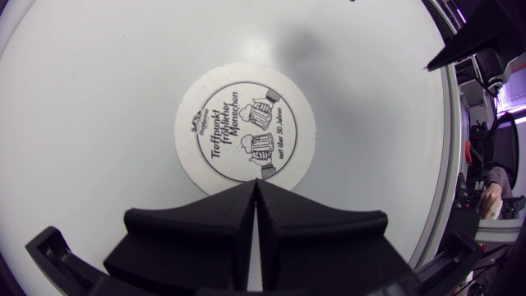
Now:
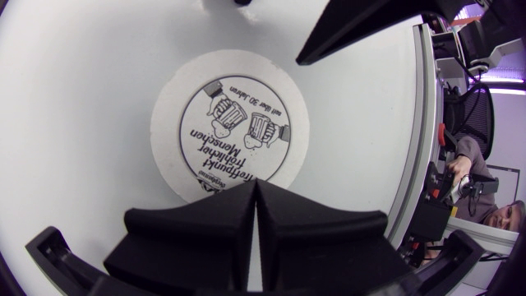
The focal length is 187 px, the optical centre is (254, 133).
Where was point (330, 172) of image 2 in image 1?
[380, 171]
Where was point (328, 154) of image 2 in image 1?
[378, 156]
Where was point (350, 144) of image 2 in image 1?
[394, 152]
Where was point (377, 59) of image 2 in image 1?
[411, 89]
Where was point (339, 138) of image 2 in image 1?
[385, 145]
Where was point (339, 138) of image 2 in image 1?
[386, 145]
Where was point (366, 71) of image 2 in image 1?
[403, 97]
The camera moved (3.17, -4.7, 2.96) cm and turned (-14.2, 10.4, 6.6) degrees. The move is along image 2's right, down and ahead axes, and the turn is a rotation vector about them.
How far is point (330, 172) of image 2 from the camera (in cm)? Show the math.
Same point in image 1: (380, 171)
Lens distortion: too large to triangulate
Depth by eye ~ 14.2 cm
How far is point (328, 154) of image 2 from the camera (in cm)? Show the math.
Same point in image 1: (378, 156)
Lens distortion: too large to triangulate
Depth by eye ~ 13.9 cm
